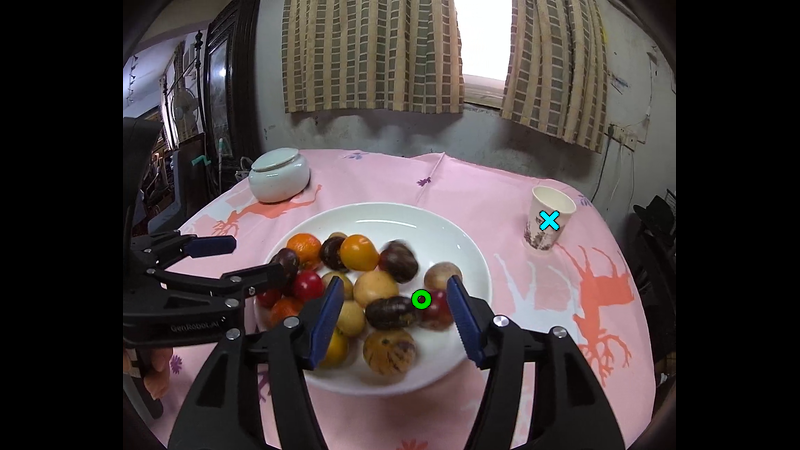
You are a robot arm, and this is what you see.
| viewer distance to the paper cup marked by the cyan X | 8.8 inches |
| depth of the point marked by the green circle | 7.0 inches |
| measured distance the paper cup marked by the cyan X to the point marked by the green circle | 7.7 inches |
